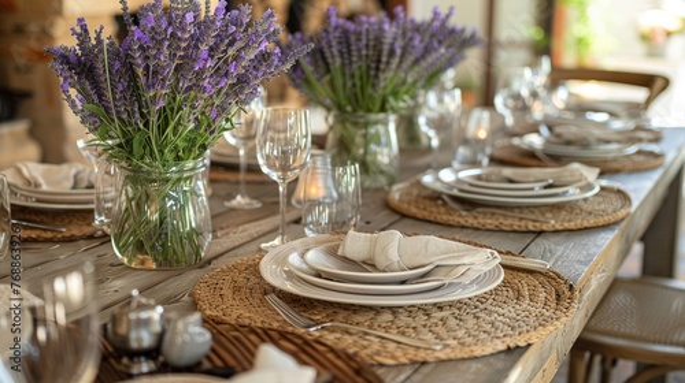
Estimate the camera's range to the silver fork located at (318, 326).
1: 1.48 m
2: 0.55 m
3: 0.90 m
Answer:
1
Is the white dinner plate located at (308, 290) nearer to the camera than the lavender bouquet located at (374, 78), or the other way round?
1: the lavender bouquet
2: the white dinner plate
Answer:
2
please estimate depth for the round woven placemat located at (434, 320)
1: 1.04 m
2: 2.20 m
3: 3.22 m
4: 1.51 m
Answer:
4
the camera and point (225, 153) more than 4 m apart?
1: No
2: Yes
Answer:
1
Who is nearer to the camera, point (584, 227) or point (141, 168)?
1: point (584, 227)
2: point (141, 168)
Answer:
2
